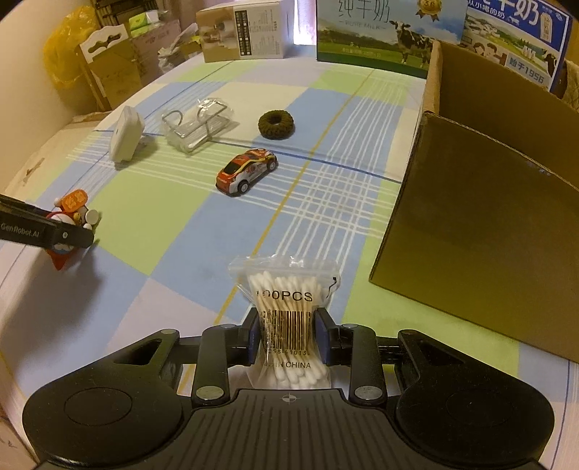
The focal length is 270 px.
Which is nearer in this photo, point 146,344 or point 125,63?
point 146,344

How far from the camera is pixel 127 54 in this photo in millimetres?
695

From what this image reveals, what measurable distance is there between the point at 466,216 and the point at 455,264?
0.034m

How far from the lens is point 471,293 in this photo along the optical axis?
0.422 feet

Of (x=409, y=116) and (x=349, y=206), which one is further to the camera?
(x=409, y=116)

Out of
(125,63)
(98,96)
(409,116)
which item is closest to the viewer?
(409,116)

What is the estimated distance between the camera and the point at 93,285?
7.24 inches

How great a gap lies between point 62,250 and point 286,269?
0.204 metres

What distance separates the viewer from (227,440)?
42 mm

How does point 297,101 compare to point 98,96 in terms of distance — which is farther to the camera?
point 98,96

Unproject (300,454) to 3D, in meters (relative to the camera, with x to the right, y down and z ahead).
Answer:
(0.002, 0.038, 0.040)

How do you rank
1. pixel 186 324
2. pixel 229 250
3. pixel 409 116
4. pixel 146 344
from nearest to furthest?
1. pixel 146 344
2. pixel 186 324
3. pixel 229 250
4. pixel 409 116

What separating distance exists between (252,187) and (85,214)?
16.7 centimetres

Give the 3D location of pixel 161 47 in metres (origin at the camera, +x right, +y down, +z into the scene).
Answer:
(-0.518, -0.836, 0.785)

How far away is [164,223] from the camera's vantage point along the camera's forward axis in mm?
215

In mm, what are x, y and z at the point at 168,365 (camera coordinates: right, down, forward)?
(-35, 33, 68)

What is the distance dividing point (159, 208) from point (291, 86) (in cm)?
26.8

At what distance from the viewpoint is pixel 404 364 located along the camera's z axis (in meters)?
0.074

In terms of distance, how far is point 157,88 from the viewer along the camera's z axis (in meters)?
0.406

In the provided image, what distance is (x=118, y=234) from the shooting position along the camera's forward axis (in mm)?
212

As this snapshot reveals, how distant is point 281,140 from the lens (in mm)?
270

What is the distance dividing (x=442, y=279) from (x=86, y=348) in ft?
0.807

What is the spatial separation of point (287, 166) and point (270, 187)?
31mm
